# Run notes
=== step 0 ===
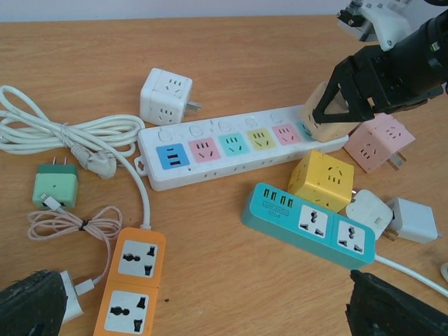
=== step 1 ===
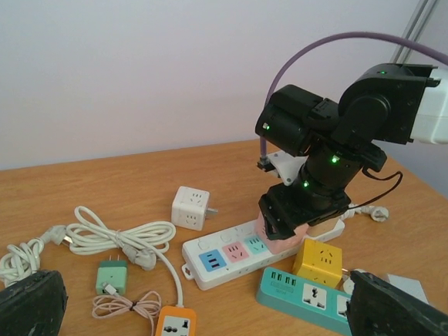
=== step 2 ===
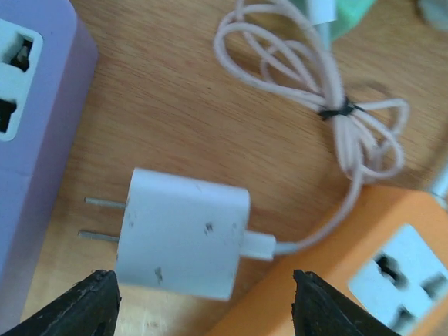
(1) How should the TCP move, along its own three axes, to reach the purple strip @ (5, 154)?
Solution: 2.4 inches left; 1.6 inches up; 0.5 inches forward
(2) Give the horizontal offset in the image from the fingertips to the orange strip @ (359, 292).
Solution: 2.2 inches right
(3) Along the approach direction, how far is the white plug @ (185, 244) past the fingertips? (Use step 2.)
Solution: 0.5 inches
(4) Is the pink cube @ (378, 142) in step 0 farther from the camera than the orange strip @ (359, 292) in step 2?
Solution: Yes
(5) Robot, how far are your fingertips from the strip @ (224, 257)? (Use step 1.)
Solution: 15.3 inches
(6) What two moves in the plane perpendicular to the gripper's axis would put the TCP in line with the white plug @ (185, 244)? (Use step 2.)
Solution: 0.3 inches left; 0.3 inches up
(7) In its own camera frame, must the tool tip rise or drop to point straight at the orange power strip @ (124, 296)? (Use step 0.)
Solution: Down
